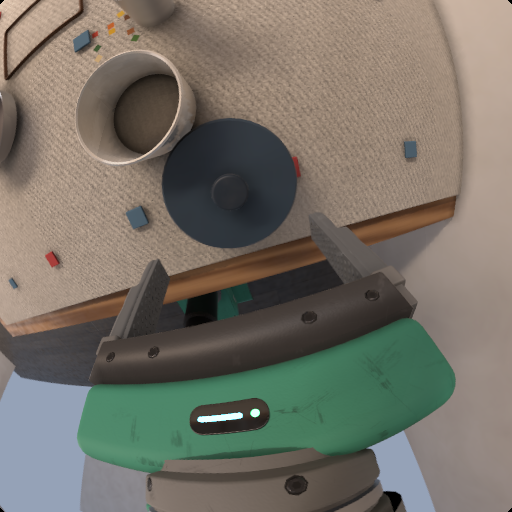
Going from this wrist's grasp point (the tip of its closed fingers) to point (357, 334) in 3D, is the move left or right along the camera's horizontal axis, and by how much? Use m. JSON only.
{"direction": "right", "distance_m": 0.042}

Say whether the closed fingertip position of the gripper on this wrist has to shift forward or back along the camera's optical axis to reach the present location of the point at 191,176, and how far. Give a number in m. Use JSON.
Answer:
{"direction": "forward", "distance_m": 0.119}

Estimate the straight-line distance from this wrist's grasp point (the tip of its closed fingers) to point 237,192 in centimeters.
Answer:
13.3

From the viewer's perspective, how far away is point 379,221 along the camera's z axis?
1.434 ft

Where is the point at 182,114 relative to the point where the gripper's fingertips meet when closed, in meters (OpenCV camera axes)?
(-0.070, -0.157, 0.051)

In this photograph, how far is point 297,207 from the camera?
1.257 feet

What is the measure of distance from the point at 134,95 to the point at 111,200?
0.190m

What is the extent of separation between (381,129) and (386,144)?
0.032 meters

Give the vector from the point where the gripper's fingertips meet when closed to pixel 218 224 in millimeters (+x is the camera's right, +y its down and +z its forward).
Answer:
(-40, -41, 161)

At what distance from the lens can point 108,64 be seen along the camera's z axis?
14.2 cm

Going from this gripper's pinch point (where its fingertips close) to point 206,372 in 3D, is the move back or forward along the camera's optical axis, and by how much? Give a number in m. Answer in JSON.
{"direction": "back", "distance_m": 0.101}

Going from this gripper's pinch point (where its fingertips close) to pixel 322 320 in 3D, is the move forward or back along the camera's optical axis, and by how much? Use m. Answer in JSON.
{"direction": "back", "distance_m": 0.095}

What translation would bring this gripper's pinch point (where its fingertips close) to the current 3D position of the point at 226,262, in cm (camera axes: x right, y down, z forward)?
(-4.5, 1.9, 28.9)

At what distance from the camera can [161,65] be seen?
0.613ft

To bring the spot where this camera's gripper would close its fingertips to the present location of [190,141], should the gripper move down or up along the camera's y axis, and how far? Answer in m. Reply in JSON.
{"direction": "up", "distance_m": 0.144}

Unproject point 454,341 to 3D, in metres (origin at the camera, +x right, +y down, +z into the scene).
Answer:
(0.733, 0.316, 0.514)

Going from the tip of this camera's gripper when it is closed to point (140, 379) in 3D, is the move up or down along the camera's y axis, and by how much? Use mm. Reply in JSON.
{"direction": "down", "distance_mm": 43}

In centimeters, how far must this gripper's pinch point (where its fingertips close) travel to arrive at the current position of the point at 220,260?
27.4

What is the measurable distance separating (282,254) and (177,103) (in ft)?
1.141

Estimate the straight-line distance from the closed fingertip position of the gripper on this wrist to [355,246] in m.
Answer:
0.083
